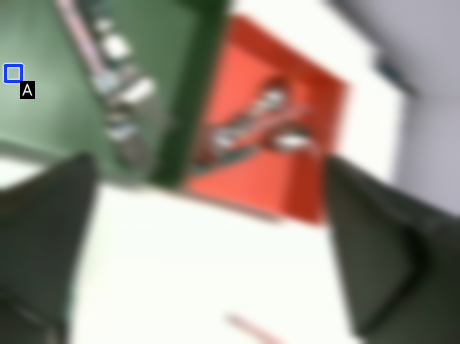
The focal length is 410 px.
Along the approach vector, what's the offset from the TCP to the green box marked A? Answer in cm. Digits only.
15.8
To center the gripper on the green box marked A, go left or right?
left
